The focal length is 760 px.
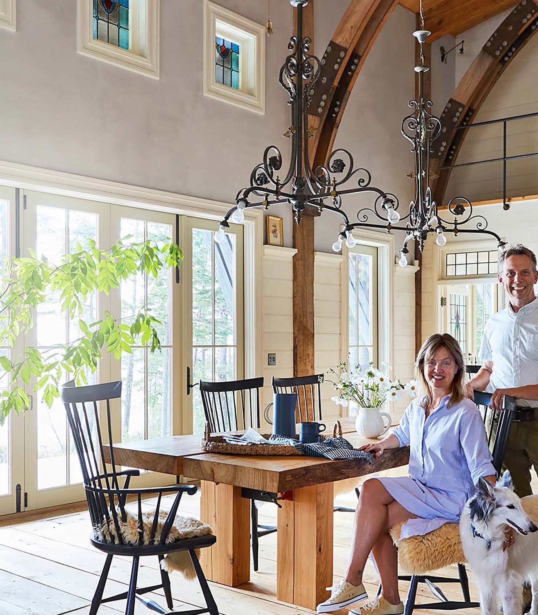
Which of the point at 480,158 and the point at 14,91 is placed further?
the point at 480,158

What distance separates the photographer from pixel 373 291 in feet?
26.0

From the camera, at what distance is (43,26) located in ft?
15.8

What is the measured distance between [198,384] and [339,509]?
1368 mm

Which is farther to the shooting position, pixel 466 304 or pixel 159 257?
pixel 466 304

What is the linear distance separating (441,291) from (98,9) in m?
4.71

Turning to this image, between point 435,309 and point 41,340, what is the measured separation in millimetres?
4664

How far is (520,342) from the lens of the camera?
3.43 metres

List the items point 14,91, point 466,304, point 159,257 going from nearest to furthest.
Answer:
point 14,91 < point 159,257 < point 466,304

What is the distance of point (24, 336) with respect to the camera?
16.1 ft

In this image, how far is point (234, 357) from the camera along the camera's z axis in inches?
245

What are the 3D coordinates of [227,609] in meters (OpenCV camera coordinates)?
(-0.18, 1.30, 3.30)

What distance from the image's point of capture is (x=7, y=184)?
476cm

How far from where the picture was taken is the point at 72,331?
5.16 metres

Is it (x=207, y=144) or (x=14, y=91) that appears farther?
(x=207, y=144)

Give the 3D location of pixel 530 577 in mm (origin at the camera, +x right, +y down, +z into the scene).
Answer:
(1014, 1044, 2942)

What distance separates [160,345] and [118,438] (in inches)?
30.9

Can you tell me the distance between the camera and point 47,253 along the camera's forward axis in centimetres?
504

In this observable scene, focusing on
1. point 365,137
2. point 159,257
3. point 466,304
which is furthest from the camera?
point 466,304

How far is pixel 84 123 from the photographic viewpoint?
5083 millimetres

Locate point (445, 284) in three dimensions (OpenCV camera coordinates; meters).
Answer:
(1.93, -0.25, 8.26)

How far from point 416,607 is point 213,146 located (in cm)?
393

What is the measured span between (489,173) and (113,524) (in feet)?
21.8
